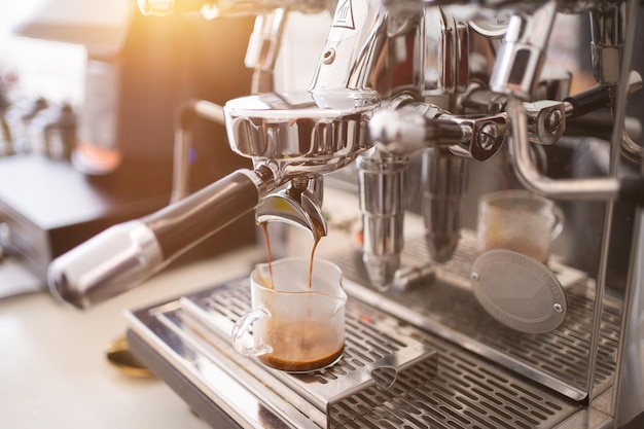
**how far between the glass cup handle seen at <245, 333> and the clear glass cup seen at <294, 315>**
Approximately 3.1 cm

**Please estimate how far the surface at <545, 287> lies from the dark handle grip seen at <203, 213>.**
Approximately 21.4 cm

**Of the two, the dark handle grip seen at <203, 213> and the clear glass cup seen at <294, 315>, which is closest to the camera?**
The dark handle grip

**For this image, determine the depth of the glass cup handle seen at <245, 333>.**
Approximately 53.6 cm

